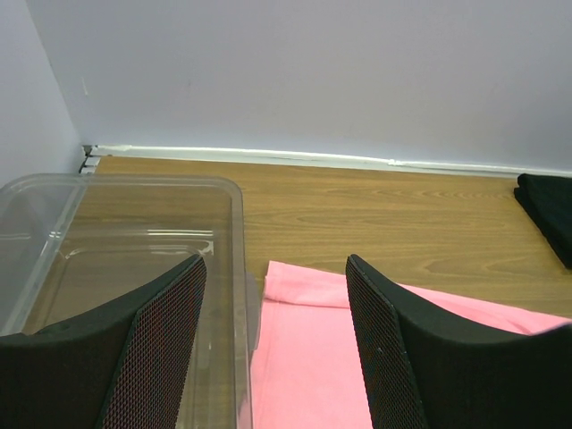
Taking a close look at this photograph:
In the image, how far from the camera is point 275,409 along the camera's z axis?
0.391m

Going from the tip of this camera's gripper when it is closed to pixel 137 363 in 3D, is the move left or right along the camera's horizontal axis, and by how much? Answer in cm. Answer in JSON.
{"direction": "left", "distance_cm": 3.1}

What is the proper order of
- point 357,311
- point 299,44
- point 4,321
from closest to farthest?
point 357,311 < point 4,321 < point 299,44

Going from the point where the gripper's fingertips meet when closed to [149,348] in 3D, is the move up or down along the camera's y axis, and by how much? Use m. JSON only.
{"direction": "down", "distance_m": 0.018}

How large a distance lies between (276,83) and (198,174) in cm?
21.4

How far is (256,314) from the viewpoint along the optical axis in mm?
465

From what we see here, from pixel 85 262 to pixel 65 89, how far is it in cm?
31.6

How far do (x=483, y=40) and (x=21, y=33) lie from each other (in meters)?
0.712

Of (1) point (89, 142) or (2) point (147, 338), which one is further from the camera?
(1) point (89, 142)

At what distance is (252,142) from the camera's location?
69.4 centimetres

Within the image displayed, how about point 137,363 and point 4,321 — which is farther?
point 4,321

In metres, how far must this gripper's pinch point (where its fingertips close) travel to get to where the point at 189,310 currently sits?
0.042

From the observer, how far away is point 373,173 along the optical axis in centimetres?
69.9

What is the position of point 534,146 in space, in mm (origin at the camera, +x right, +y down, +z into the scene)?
(531, -158, 746)

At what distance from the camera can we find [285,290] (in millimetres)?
494

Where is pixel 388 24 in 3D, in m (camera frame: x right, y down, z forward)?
(0.158, -0.310, 0.551)

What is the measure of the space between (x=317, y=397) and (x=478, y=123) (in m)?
0.604

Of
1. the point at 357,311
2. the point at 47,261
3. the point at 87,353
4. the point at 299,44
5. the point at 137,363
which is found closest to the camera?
the point at 87,353

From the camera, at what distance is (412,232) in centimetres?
60.5

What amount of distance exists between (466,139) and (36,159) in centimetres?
78.7

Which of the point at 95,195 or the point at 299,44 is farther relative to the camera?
the point at 299,44

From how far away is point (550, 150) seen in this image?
75.7 cm

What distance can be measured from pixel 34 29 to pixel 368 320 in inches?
25.95

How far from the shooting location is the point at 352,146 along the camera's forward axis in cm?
71.6

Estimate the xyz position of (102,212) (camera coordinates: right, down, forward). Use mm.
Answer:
(-288, -11, 536)

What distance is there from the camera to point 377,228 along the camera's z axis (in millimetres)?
601

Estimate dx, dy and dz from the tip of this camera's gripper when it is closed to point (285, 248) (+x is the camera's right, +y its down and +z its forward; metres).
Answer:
(0.001, 0.028, 0.397)
